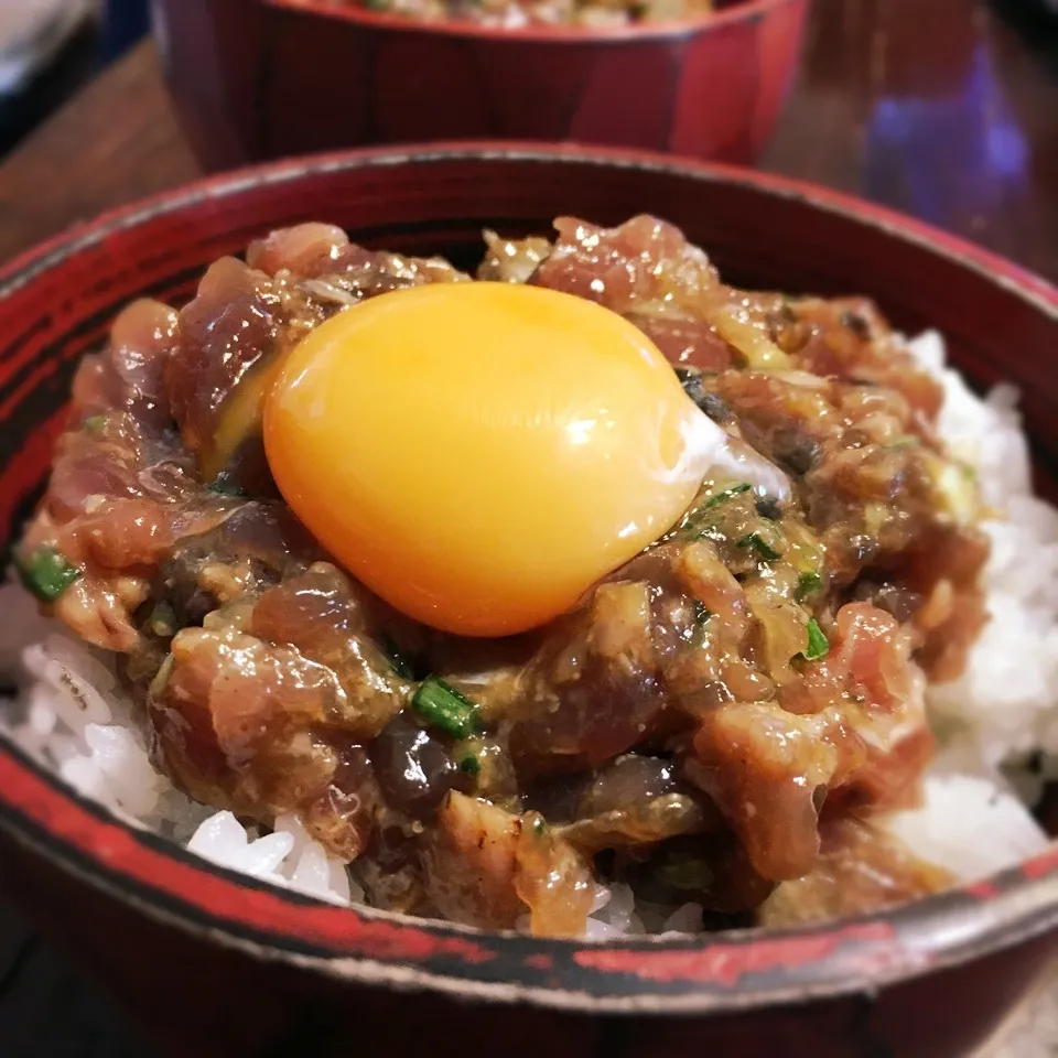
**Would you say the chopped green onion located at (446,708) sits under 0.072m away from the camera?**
No

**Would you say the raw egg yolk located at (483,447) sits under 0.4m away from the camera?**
Yes

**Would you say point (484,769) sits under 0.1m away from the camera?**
No

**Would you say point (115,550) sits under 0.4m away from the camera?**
Yes

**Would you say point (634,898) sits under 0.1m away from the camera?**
No

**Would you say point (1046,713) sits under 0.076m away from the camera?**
No

